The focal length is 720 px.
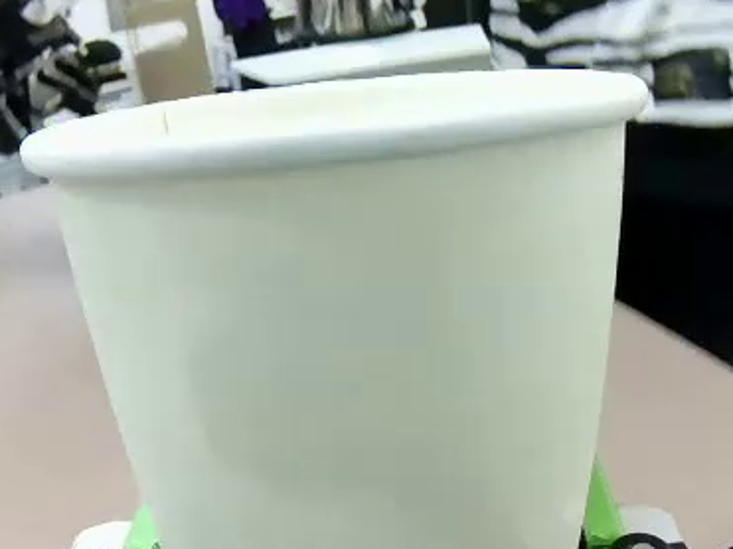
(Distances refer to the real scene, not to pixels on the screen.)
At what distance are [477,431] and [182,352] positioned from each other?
31 millimetres

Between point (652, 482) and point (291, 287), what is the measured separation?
11.02 inches

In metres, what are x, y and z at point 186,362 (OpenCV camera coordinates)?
(-0.018, 0.009, 0.070)

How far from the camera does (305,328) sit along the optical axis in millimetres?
66

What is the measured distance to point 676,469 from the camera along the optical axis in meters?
0.298

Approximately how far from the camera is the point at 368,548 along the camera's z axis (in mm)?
77

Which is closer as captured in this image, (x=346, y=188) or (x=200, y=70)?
(x=346, y=188)

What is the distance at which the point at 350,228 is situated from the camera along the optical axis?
62mm

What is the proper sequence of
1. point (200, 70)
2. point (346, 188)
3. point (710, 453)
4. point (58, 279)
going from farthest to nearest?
point (200, 70), point (58, 279), point (710, 453), point (346, 188)

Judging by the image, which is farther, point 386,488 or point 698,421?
point 698,421

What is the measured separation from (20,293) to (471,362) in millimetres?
611

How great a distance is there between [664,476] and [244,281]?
0.940ft

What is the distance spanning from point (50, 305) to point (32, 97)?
0.184 metres

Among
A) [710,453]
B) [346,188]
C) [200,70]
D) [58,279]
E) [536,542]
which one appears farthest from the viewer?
[200,70]

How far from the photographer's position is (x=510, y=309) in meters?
0.070

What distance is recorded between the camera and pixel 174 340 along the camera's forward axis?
7.0 cm

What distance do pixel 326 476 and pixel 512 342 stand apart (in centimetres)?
2.4

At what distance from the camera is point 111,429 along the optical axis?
0.384m

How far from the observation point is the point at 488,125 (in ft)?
0.199

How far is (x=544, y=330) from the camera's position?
73 millimetres

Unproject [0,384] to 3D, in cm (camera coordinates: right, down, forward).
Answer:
(-25.0, 7.6, 44.5)

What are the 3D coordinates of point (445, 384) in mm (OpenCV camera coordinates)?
(8, 11, 70)

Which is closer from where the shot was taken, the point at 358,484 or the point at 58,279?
the point at 358,484
